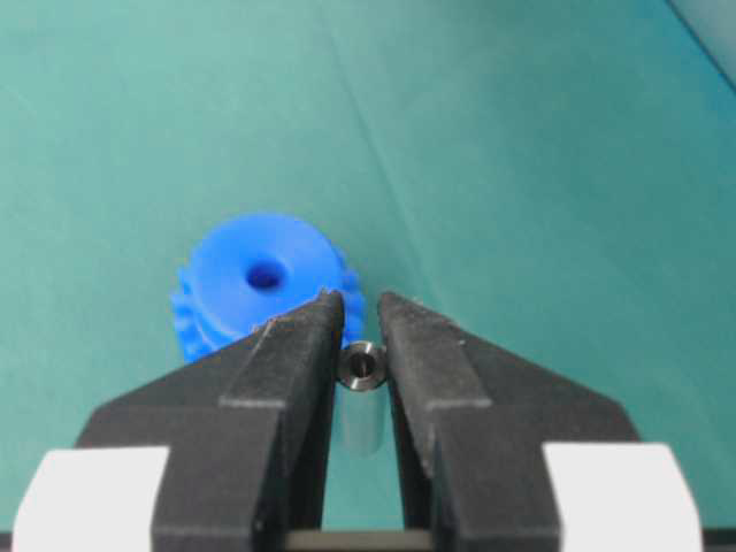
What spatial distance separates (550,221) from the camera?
318mm

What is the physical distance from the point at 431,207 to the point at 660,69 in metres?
0.156

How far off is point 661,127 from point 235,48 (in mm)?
209

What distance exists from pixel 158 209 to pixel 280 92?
0.087m

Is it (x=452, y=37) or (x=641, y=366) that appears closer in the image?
(x=641, y=366)

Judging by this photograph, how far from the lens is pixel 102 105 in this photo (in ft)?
1.113

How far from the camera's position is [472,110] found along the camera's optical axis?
0.353 m

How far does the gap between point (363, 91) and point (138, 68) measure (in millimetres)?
107

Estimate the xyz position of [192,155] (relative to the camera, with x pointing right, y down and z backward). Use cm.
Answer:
(-7.4, -5.7, -32.6)

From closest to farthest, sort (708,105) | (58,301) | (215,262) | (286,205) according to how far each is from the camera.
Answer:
(215,262) < (58,301) < (286,205) < (708,105)

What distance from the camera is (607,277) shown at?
304 millimetres

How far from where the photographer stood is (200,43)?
0.367 m

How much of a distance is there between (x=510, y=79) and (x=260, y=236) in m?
0.180

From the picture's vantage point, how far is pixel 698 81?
37.6cm

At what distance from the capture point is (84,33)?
1.199ft

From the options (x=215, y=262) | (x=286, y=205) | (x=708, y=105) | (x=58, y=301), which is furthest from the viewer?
(x=708, y=105)

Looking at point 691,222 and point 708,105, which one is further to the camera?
point 708,105

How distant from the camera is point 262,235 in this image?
24.9 centimetres

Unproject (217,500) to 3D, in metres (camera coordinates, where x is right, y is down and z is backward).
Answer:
(-0.013, 0.019, -0.067)

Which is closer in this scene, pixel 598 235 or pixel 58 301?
pixel 58 301

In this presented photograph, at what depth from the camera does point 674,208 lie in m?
0.327

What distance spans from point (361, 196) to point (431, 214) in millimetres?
31

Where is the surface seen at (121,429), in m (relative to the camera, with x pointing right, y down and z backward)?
(-0.026, 0.015, -0.079)
